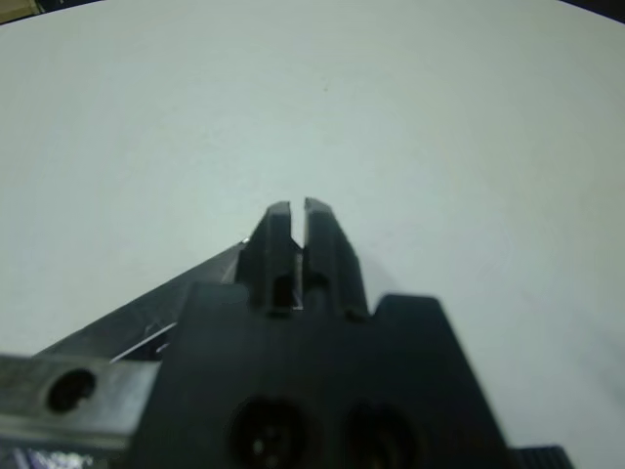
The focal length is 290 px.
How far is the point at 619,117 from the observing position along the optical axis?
8.51 inches

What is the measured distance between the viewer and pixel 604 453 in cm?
10.5

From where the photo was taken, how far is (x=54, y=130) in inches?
7.57

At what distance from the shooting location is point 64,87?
21.5 cm

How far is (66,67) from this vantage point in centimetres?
22.6

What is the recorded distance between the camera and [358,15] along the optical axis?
0.281 meters

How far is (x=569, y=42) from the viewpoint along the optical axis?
27.6 cm
